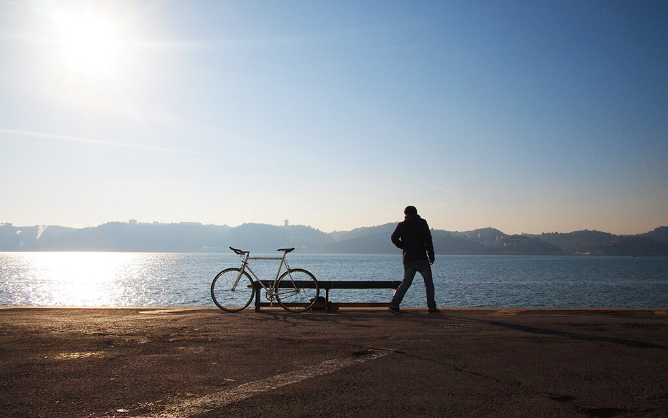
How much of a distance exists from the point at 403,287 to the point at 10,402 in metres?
8.14

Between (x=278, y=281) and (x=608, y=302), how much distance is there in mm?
40377

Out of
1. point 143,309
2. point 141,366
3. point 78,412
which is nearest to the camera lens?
point 78,412

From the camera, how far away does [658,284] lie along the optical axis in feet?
218

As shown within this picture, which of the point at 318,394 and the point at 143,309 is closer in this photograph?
the point at 318,394

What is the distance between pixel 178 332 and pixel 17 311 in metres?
5.07

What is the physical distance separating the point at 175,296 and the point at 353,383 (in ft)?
150

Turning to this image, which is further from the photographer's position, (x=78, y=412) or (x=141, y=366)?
(x=141, y=366)

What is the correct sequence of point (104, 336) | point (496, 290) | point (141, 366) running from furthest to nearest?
point (496, 290)
point (104, 336)
point (141, 366)

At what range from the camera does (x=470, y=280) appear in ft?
222

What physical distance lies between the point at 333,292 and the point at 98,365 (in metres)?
33.0

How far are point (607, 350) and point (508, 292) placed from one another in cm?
4572

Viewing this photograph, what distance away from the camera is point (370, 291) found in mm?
39906

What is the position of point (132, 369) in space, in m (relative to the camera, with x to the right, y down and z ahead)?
(-2.19, 1.75, 5.11)

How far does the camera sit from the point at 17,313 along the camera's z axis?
9.77 m

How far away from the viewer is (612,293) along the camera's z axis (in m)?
50.9

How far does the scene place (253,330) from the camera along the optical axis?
25.5 ft

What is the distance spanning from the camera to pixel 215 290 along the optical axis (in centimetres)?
4506

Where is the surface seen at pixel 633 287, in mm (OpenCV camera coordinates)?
(38339, 9992, 60219)

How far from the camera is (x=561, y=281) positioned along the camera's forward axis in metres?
69.7

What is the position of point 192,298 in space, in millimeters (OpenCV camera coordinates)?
(-12636, 8025, 42031)

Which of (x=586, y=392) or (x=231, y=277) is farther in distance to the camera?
(x=231, y=277)

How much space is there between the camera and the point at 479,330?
7.98 m
